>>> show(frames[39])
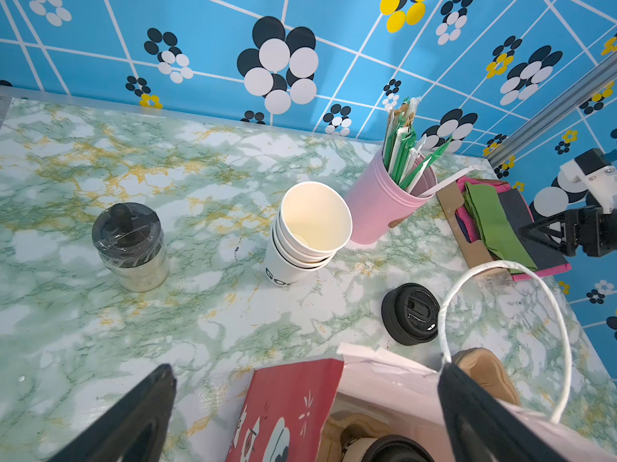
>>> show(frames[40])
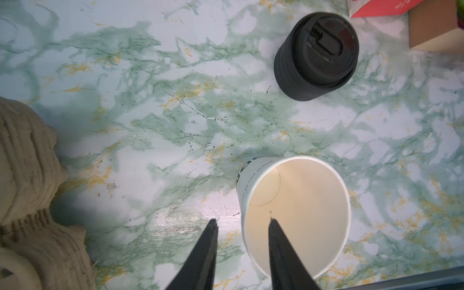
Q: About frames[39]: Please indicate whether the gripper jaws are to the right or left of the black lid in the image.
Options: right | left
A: right
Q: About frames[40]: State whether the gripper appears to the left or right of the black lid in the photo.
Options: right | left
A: left
